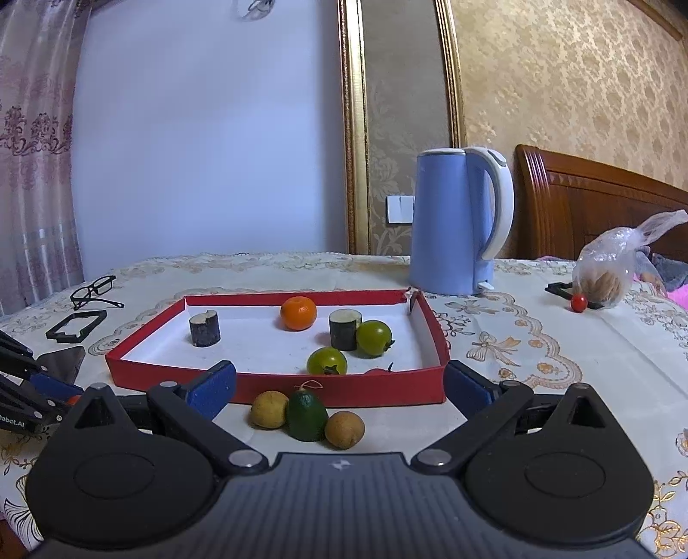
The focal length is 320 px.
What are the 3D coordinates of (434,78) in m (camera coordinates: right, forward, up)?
(0.320, 0.898, 0.714)

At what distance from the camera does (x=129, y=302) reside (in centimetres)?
50.7

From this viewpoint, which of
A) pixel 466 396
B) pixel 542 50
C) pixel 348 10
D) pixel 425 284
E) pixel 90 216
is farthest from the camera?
pixel 90 216

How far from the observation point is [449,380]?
0.394ft

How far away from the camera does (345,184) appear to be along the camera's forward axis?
3.250 feet

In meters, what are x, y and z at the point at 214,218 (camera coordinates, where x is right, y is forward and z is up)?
(-0.464, 1.108, 0.253)

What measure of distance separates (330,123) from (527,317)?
3.071 ft

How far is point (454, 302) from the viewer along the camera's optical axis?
458 mm

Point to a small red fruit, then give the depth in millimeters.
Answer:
(578, 302), 376 millimeters

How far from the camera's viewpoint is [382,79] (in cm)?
90.7

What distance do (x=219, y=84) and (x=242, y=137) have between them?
0.817 ft

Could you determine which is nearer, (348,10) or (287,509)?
(287,509)

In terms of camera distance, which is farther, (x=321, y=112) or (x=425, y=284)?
(x=321, y=112)

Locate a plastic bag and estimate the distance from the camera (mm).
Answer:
(611, 271), 351 mm

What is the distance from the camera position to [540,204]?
0.947 m

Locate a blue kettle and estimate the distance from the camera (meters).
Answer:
(458, 224), 0.463 meters

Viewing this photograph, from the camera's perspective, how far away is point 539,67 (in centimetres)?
89.8

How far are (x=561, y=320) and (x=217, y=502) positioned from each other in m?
0.452

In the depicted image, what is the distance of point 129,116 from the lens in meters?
0.976

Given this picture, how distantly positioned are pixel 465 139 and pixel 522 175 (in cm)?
26.4
